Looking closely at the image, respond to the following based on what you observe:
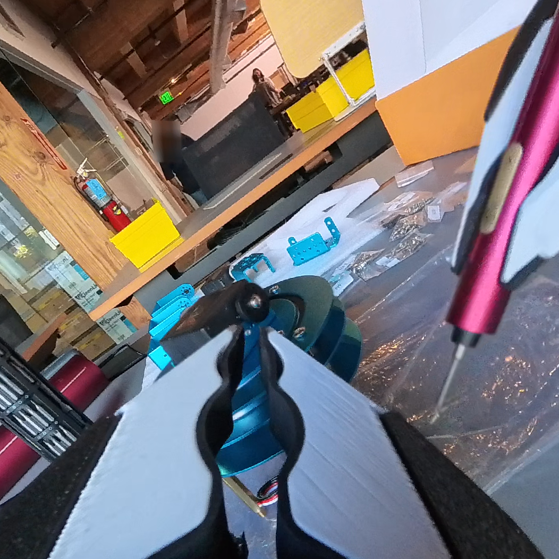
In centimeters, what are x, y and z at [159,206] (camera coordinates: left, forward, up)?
(40.7, 148.7, 22.0)

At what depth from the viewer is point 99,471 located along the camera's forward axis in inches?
2.86

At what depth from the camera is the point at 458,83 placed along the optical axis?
47.9cm

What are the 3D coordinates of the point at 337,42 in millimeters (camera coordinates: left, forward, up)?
(-149, 1366, 621)

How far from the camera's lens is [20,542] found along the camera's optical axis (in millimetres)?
58

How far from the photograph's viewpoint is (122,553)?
0.188 feet

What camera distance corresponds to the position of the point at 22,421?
36.3 cm

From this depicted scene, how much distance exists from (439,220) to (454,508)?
350 mm

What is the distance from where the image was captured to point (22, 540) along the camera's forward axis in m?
0.058

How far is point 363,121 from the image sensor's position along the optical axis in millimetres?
1376

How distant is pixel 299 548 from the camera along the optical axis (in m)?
0.063

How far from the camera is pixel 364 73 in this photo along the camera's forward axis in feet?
5.027

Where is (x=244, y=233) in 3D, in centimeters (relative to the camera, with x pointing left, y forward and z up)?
(11.8, 140.4, 12.3)
